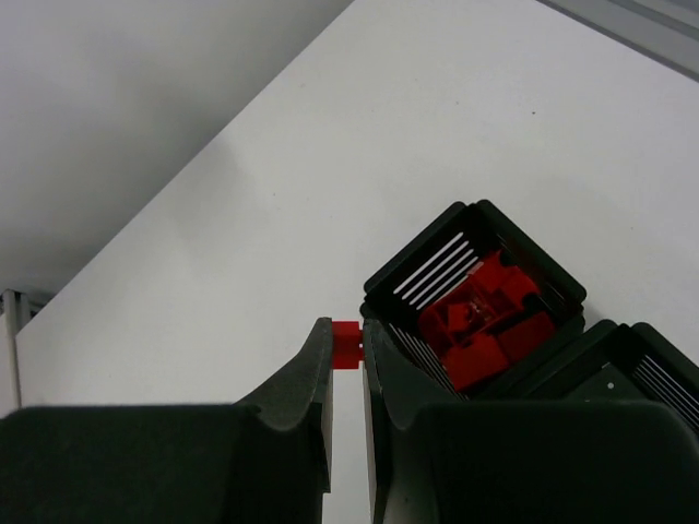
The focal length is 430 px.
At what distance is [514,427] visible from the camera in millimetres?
33

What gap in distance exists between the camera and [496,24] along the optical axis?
1.251ft

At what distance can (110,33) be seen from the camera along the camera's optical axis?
0.465 meters

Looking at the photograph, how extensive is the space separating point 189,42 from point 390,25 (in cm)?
24.5

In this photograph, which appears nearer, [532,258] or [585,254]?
[532,258]

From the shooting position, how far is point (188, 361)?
0.411 meters

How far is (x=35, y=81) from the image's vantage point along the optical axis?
46.3 cm

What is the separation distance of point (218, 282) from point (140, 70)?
0.286m

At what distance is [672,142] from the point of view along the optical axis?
11.16 inches

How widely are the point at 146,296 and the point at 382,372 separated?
1.464 feet

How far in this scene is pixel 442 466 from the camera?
3.9cm

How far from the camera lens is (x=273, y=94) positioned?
49.0 centimetres

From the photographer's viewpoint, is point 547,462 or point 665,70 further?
point 665,70

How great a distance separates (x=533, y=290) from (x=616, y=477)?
231mm

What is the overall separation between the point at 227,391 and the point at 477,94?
33.7 cm

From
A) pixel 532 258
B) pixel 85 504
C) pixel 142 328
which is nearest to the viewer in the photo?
pixel 85 504

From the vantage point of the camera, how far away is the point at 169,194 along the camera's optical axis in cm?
51.8

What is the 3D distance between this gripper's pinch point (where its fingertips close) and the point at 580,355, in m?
0.098

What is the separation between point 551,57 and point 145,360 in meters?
0.469

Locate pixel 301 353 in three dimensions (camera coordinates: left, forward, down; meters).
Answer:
(0.014, 0.110, 0.022)

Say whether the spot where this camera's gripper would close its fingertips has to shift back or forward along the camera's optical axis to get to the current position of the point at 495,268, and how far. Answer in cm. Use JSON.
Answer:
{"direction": "forward", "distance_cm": 10.4}

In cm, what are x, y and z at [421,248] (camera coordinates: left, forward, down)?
(-3.3, 22.3, -1.0)

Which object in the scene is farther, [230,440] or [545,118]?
[545,118]

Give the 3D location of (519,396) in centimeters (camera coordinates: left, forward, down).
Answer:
(-6.7, 17.8, 5.4)

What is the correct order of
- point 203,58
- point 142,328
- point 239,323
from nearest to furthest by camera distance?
point 239,323
point 142,328
point 203,58

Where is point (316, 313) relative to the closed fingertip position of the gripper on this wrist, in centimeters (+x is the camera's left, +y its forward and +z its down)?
(3.2, 21.5, 1.8)

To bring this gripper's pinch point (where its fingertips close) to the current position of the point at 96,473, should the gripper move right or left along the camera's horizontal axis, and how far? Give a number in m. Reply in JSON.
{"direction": "left", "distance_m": 0.016}
